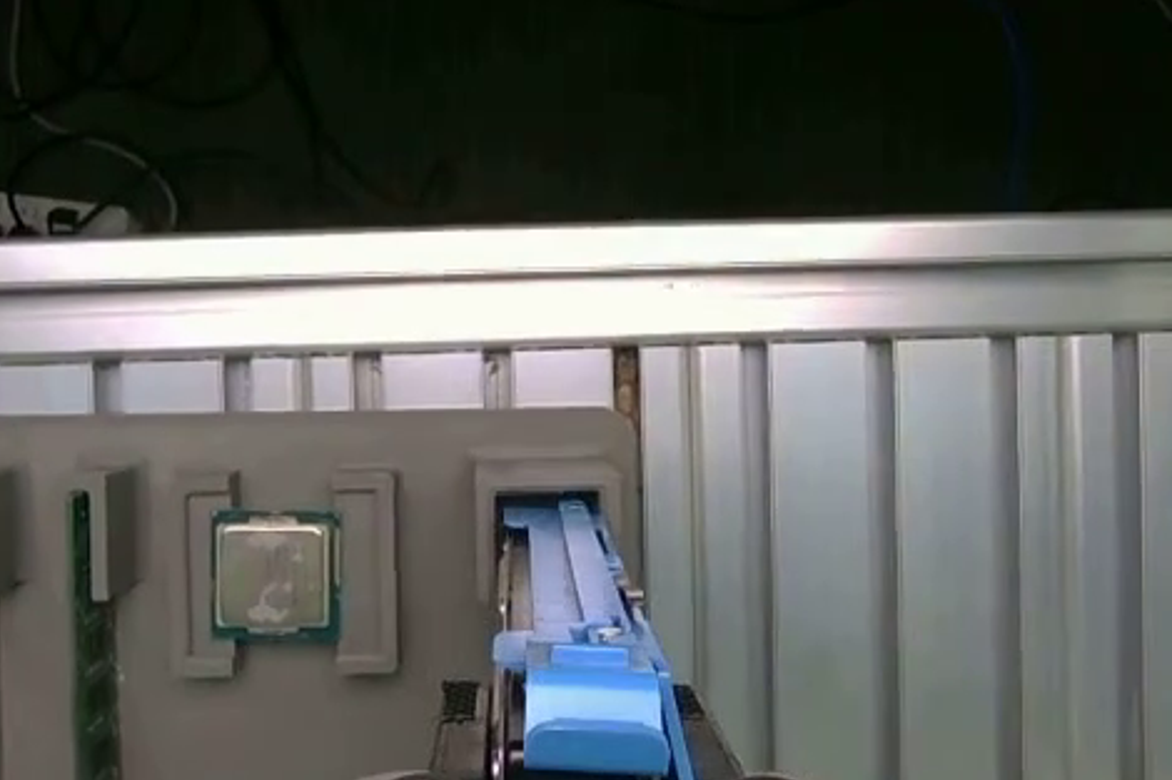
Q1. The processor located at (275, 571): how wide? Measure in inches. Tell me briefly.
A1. About 1.4 in.

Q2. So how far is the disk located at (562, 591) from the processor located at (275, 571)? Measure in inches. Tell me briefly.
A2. Straight line: 5.0 in.

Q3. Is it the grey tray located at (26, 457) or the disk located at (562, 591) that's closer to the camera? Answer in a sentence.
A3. That's the disk.

